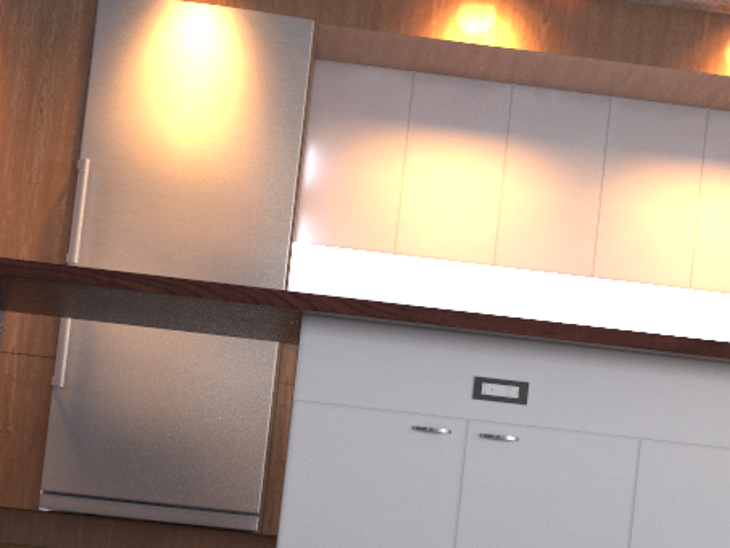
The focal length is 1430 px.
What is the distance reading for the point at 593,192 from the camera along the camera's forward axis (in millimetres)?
7030

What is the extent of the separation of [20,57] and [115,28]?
44 cm

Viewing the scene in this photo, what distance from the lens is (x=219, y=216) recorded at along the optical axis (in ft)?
20.6

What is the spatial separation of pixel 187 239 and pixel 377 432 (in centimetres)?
233

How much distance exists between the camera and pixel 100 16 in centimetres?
640

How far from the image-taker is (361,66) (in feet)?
23.1

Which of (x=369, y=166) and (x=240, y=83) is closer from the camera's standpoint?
(x=240, y=83)

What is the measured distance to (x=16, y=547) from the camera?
599 cm

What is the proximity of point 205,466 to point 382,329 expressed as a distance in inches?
85.8

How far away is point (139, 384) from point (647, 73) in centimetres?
271

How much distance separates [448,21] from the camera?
21.4 feet

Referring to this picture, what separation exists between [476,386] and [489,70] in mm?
3006

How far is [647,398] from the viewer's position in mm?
4218

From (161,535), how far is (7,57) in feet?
7.23

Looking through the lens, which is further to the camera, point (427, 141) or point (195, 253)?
point (427, 141)

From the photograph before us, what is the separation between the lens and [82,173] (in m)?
6.25

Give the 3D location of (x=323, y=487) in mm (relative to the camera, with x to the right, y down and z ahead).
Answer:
(-122, 622, 4128)

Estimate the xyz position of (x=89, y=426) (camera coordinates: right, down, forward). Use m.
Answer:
(-1.19, 0.66, 6.14)

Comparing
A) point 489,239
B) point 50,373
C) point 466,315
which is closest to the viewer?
point 466,315

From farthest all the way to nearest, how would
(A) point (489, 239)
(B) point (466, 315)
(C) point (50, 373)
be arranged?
1. (A) point (489, 239)
2. (C) point (50, 373)
3. (B) point (466, 315)

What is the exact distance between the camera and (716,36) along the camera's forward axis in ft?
21.7

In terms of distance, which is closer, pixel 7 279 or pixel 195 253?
pixel 7 279

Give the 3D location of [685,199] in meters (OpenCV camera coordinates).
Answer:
(1.57, -0.36, 7.05)
